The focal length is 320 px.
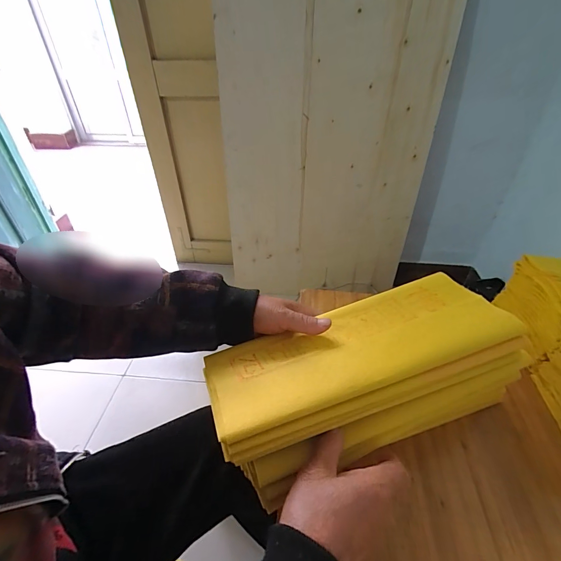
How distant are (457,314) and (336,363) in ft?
0.501

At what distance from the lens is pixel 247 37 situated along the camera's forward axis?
80.8cm

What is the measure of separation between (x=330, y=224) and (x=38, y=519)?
1004mm

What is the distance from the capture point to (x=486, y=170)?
1.065m

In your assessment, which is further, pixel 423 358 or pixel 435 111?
pixel 435 111

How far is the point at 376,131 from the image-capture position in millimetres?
924

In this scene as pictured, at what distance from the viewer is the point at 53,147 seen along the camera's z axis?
2240 mm

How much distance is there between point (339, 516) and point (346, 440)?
74mm

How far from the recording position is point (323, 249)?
1.139 meters

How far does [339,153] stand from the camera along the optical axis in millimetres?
962

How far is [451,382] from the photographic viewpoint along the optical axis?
32.2 centimetres

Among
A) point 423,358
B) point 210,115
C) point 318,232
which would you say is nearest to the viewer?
point 423,358

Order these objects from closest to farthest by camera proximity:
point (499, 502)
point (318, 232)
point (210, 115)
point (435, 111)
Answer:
point (499, 502)
point (435, 111)
point (210, 115)
point (318, 232)

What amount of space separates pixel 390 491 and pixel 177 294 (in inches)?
10.29

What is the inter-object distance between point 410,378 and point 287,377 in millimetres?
115

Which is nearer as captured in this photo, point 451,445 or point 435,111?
point 451,445

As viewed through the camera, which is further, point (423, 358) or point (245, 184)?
point (245, 184)

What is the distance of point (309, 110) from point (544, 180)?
2.649 ft

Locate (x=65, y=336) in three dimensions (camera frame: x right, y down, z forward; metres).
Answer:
(-0.218, 0.057, 0.323)

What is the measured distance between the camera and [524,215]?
1093mm

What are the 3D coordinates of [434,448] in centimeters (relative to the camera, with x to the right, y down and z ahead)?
(18.5, 20.3, 38.8)

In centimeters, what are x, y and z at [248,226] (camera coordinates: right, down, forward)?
(-11.4, -19.1, 113.0)

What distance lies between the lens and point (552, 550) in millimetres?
316
